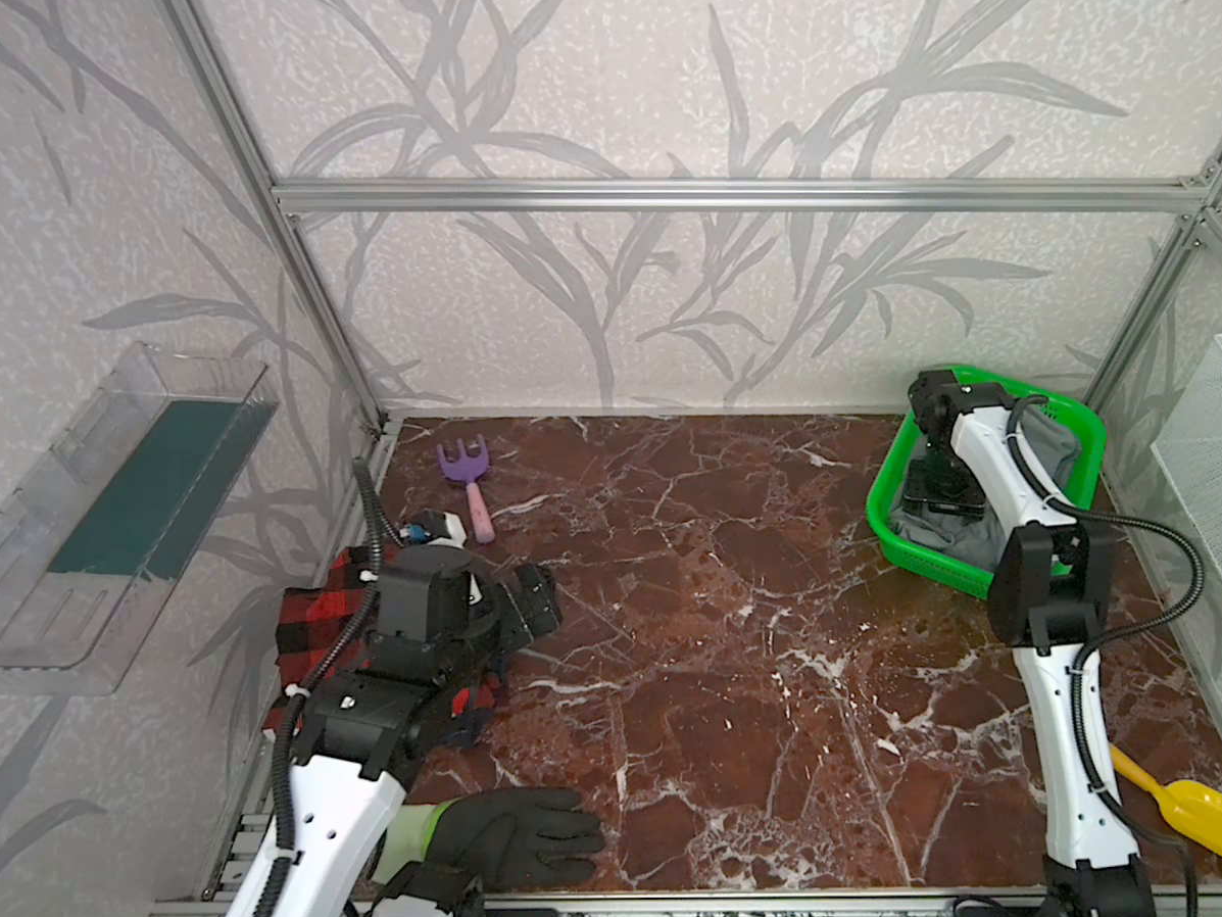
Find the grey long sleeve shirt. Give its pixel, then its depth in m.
(1047, 437), 1.095 m
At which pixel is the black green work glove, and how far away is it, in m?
(439, 850), 0.814 m
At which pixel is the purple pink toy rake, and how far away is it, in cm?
(468, 466), 117.0 cm
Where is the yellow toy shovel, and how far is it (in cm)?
(1208, 818), 83.5 cm
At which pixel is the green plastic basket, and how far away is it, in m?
(1093, 432), 1.100 m
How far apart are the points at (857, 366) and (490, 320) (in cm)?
58.6
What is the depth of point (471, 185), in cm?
96.7
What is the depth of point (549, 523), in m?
1.113
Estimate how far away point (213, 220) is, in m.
0.889
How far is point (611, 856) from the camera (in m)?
0.822
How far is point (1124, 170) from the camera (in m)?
0.968
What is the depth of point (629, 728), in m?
0.913
